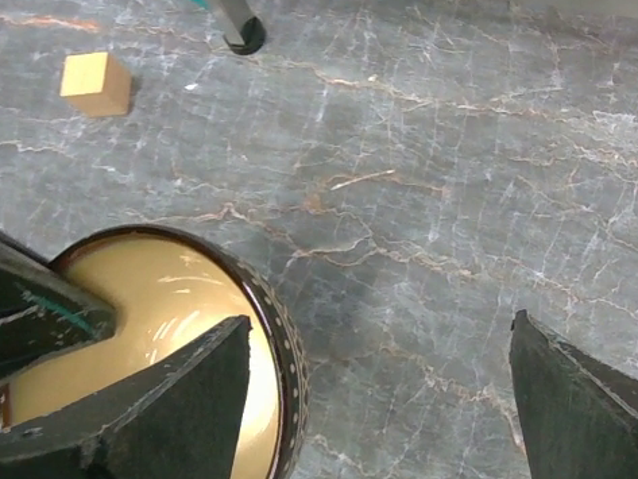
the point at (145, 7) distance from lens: 37.4 cm
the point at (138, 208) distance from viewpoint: 33.3 cm
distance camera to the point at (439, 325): 27.2 cm
